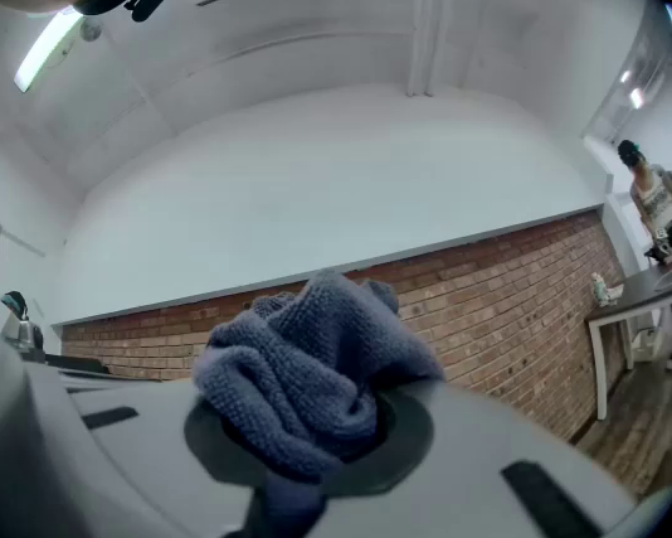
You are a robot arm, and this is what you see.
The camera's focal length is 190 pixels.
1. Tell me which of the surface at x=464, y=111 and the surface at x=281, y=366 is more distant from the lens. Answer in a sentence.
Between the surface at x=464, y=111 and the surface at x=281, y=366, the greater distance from the camera belongs to the surface at x=464, y=111.
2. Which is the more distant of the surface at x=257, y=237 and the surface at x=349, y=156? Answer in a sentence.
Between the surface at x=257, y=237 and the surface at x=349, y=156, the more distant from the lens is the surface at x=349, y=156.
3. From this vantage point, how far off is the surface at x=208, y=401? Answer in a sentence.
Seen from the camera, the surface at x=208, y=401 lies at a depth of 2.1 inches.
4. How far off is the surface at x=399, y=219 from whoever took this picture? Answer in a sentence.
Seen from the camera, the surface at x=399, y=219 lies at a depth of 31.5 inches.
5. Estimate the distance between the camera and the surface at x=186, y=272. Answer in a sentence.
The surface at x=186, y=272 has a depth from the camera of 28.8 inches.
